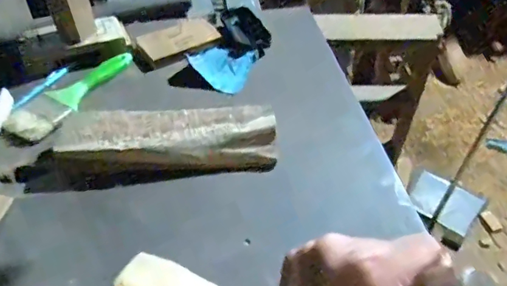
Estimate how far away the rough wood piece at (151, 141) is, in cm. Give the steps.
Endpoints: (59, 136), (276, 136)
Actual size ≈ 24.9 cm
Apparent size = 276 − 59 = 217 px
Focal length ≈ 460 px
Distance = focal length × actual size ÷ apparent size = 460 × 24.9 ÷ 217 = 52.8 cm
